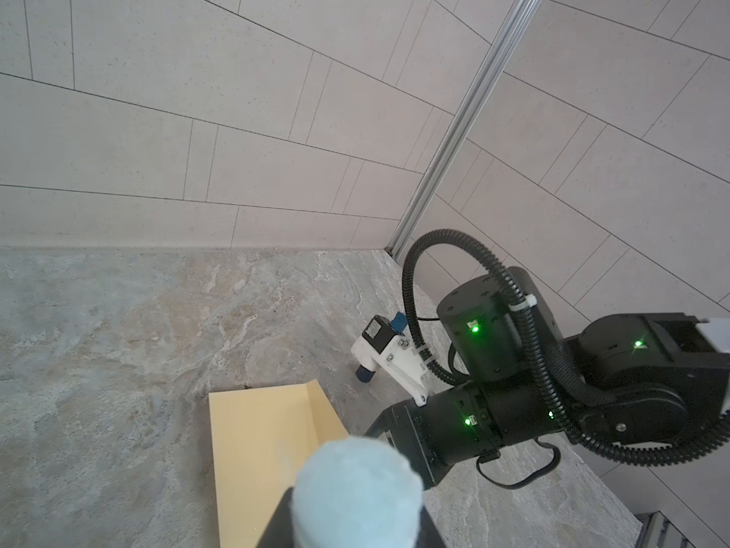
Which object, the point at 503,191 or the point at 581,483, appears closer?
the point at 581,483

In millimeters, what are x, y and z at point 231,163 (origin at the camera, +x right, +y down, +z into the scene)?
(-226, -169, 584)

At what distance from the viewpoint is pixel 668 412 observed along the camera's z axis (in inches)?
8.33

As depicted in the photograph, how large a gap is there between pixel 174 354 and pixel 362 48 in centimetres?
53.3

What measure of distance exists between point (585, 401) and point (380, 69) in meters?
0.598

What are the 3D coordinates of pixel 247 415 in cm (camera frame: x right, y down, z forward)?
(-14.2, 15.9, 39.6)

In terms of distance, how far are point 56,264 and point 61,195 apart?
8.8 cm

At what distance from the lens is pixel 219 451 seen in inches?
13.84

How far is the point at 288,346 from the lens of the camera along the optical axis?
1.698ft

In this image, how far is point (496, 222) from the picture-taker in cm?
79.5

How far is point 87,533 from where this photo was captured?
0.256m

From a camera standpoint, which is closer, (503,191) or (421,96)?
(421,96)

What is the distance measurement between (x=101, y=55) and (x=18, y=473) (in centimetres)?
42.5

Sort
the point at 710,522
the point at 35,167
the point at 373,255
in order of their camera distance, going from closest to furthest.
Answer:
the point at 35,167 < the point at 710,522 < the point at 373,255

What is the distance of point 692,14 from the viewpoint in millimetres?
591

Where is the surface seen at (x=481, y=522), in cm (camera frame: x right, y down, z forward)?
(14.9, 29.9, 43.1)

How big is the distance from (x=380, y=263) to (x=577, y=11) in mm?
564

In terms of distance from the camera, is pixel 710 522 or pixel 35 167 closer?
pixel 35 167

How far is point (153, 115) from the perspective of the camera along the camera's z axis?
47.9 centimetres

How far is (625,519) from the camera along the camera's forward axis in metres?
0.556

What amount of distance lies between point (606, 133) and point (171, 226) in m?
0.771

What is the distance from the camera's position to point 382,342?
0.340 meters

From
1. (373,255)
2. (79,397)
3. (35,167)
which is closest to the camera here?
(79,397)
